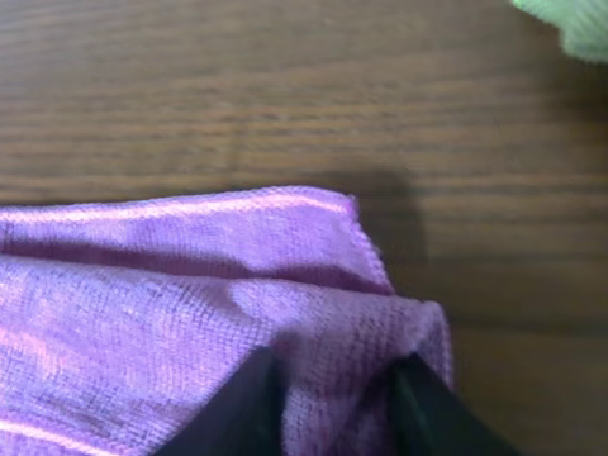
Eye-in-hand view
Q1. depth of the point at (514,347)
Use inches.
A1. 3.8 inches.

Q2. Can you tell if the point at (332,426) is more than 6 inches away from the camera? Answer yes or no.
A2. No.

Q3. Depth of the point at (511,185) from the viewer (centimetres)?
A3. 10.5 centimetres.

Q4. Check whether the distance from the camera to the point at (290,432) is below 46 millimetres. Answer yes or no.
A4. No.

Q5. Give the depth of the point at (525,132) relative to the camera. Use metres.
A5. 0.108 metres.

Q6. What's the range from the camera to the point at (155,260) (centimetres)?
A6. 12.9 centimetres.

